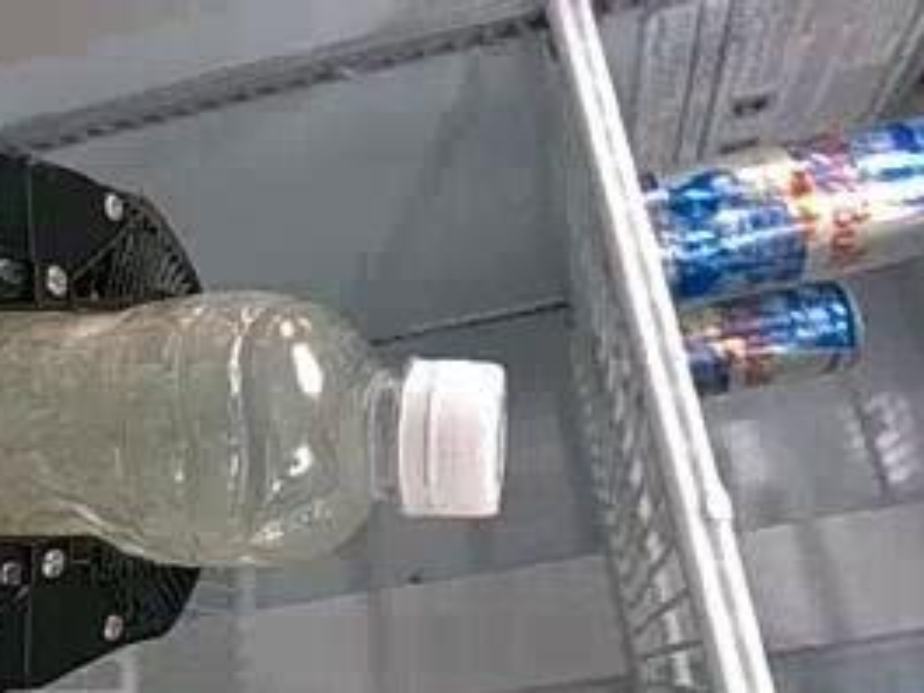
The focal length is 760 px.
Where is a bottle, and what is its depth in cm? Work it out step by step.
Position in the image: (222, 428)
Endpoints: (159, 302), (159, 558)
Span in the image = 558 − 302 = 256 px
True span ≈ 4.8 cm
Distance = focal length × true span ÷ span in the image = 760 × 4.8 ÷ 256 = 14.2 cm
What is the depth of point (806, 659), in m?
0.514
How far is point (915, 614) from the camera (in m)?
0.496
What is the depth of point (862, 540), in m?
0.515
